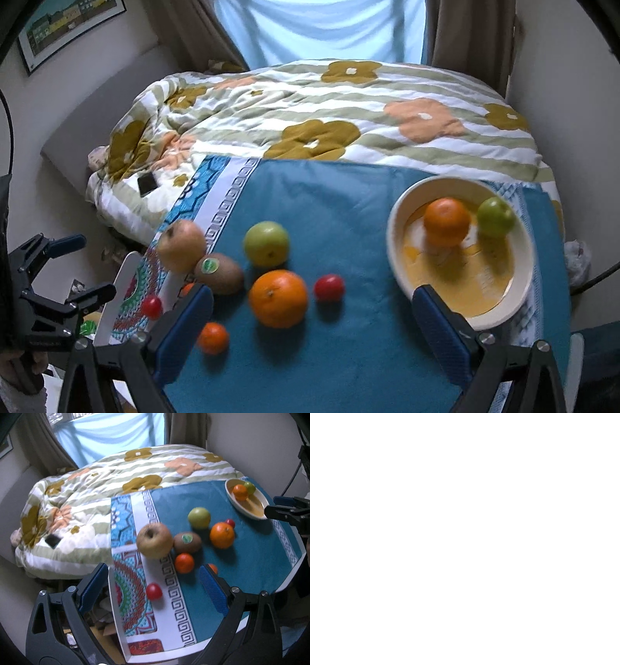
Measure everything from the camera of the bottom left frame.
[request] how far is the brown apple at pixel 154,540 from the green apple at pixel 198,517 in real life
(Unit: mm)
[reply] Around 117 mm.
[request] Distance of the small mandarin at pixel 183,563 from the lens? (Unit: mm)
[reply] The depth is 212 mm.
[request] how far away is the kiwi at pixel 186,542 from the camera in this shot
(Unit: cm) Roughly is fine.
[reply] 23 cm, roughly.
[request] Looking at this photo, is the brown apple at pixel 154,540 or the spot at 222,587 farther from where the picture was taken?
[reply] Farther: the brown apple at pixel 154,540
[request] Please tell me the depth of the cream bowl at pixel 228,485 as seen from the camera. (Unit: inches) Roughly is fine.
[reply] Estimated at 13 in.
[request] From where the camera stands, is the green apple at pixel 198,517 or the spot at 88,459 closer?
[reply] That would be the green apple at pixel 198,517.
